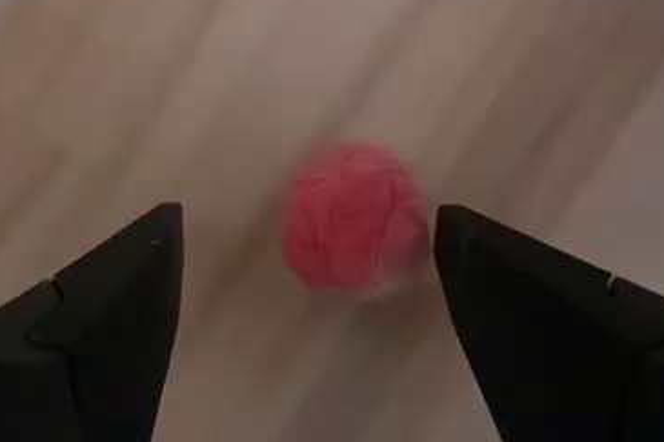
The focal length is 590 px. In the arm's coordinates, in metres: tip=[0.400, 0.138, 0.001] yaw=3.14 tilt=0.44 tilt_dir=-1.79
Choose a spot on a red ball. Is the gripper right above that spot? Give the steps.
Red ball: at (353, 221)
Where the gripper would land: (311, 237)
Offset right in the image ≈ 0.006 m
Offset up in the image ≈ 0.003 m
Image right, in the arm's axes = (cos(yaw), sin(yaw)) = (cos(3.14), sin(3.14)) = (-1.000, 0.002)
Image up, in the arm's axes = (-sin(yaw), cos(yaw)) = (-0.002, -1.000)
Move = offset right * image right + offset up * image up = 0.006 * (-1.000, 0.002) + 0.003 * (-0.002, -1.000) = (-0.006, -0.003) m
Goal = tip + move = (0.400, 0.138) + (-0.006, -0.003) = (0.394, 0.135) m
Length of the move = sqrt((-0.006)^2 + (-0.003)^2) = 0.007 m
Lined up (within 0.02 m)? 0.007 < 0.02, so yes
